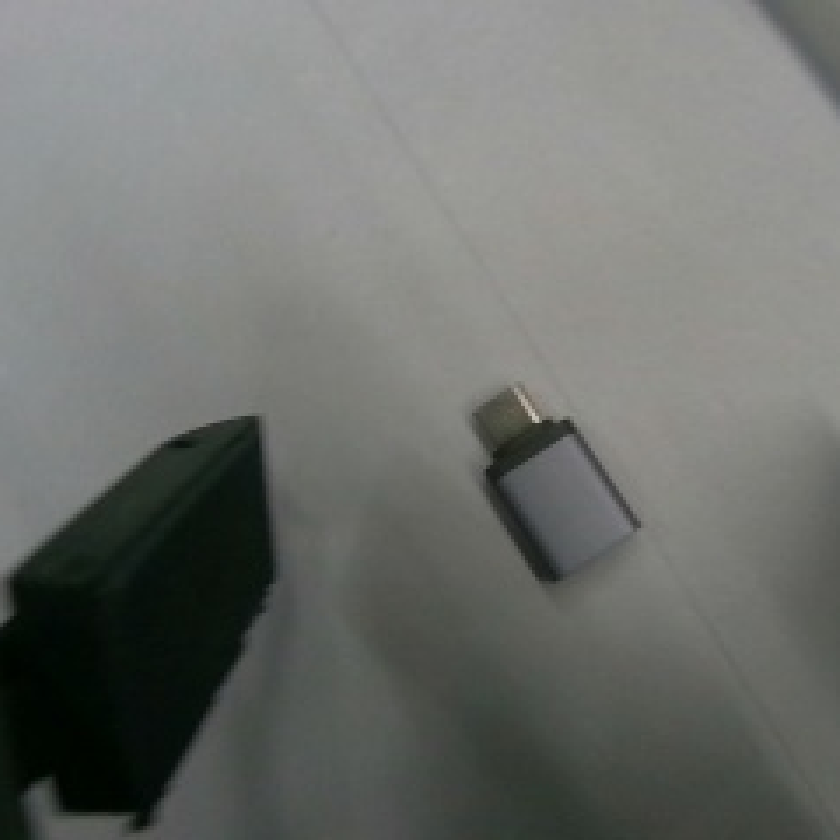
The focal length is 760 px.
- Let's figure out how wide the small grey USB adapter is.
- 0.014 m
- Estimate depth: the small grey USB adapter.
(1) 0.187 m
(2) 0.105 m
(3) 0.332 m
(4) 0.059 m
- (2) 0.105 m
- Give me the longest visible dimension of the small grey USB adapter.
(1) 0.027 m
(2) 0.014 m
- (1) 0.027 m
